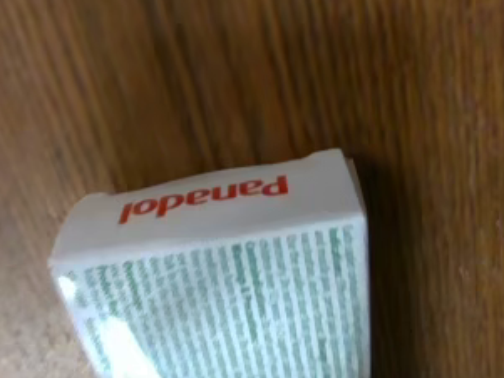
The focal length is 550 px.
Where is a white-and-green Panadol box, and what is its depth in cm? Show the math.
Pixel: (211, 266)
Edges: (86, 350), (368, 332)
Size in the image = √((368 − 86)² + (350 − 332)²) = 283 px
Actual size ≈ 4.8 cm
Distance from the camera = focal length × actual size ÷ size in the image = 550 × 4.8 ÷ 283 = 9.3 cm
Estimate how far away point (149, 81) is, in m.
0.101
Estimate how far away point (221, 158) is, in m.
0.108
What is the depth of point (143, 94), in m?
0.102
